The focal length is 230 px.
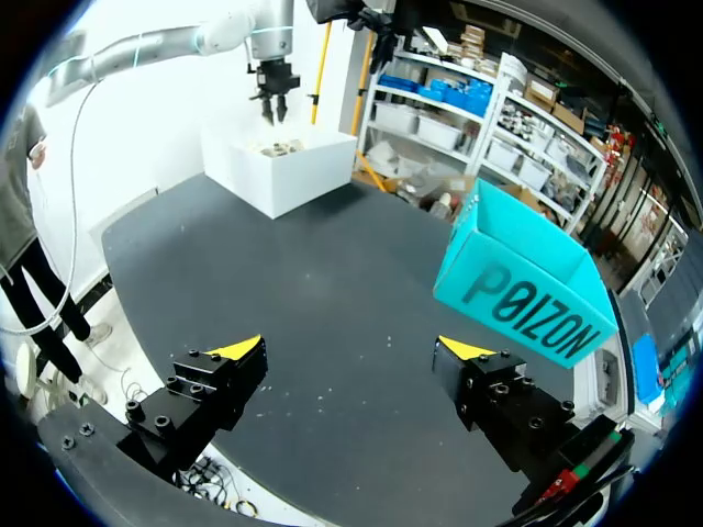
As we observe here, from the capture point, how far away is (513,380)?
0.208 feet

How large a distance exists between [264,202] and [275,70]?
32.0cm

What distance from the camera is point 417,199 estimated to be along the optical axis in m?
1.702

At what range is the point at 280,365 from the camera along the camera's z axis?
0.273 metres

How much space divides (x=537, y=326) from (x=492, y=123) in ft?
6.480

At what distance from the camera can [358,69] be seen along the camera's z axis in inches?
68.54

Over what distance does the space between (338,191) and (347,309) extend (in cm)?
37.3

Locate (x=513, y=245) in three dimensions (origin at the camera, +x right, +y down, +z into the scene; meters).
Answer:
(0.428, -0.040, 0.508)

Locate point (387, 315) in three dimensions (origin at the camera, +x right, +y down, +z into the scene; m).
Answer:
(0.055, 0.088, 0.359)

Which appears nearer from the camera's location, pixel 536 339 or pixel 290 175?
pixel 536 339

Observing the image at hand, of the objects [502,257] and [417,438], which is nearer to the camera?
[417,438]

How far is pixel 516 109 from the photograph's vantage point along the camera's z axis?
129.0 centimetres

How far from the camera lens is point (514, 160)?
154.5 centimetres

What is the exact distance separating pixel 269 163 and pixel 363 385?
408mm

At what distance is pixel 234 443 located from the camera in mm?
183

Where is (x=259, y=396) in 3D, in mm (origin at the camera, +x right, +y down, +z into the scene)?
(-114, 169, 235)

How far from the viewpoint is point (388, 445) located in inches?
8.46

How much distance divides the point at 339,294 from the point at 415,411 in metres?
0.215

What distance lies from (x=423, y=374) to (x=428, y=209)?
1.745 metres

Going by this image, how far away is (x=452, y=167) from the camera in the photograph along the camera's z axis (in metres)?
2.097

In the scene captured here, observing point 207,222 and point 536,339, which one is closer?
point 536,339

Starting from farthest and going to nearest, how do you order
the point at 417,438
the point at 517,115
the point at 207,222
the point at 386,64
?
the point at 386,64 > the point at 517,115 > the point at 207,222 > the point at 417,438

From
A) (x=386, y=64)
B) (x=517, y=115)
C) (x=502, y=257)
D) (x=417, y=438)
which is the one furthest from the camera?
(x=386, y=64)
